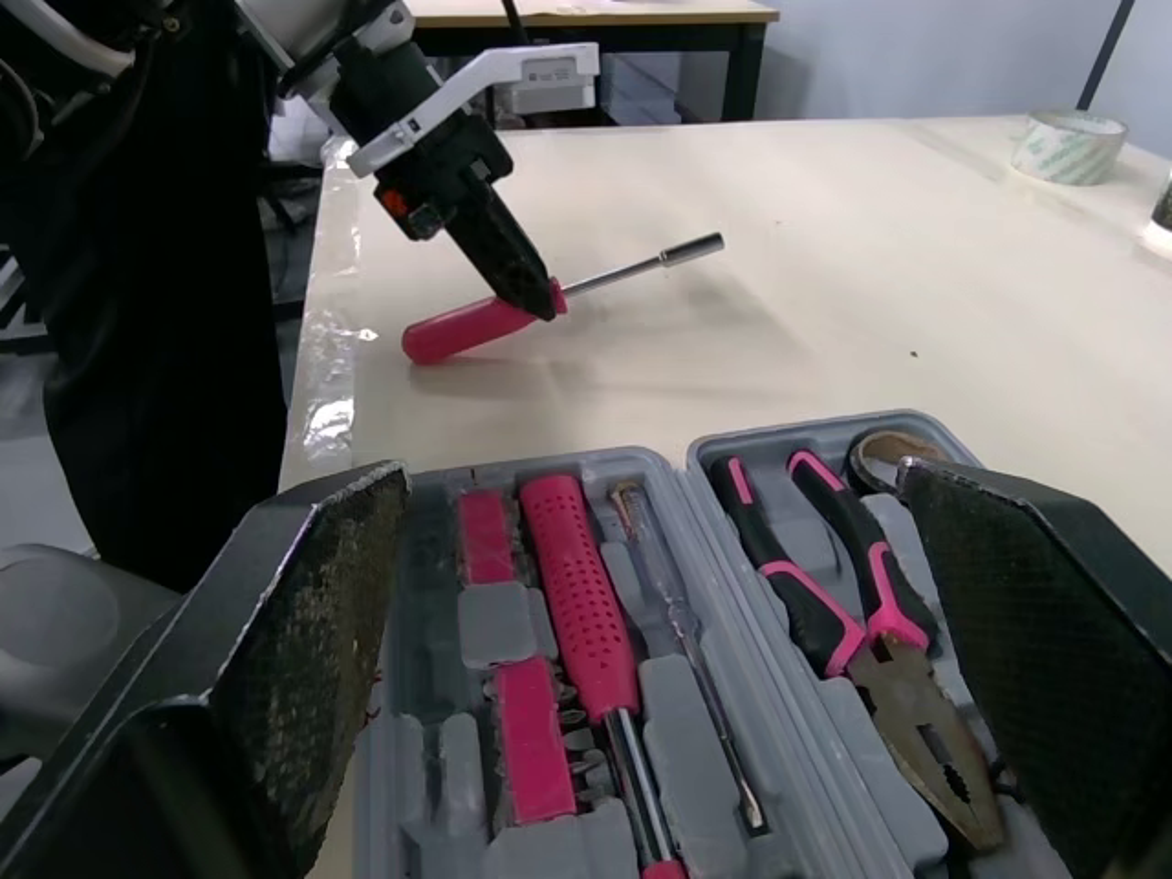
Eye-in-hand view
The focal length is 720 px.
Could you check which is nearer to the camera, the tape roll @ [1072, 147] or the pink perforated handle @ [579, 594]?
A) the pink perforated handle B) the tape roll
-> A) the pink perforated handle
Check which of the screwdriver @ [433, 339] and the pliers is farther from the camera.
A) the pliers B) the screwdriver
-> B) the screwdriver
Does the pink perforated handle @ [579, 594] fit in 8.8 millimetres of space side to side?
A) No B) Yes
-> A) No
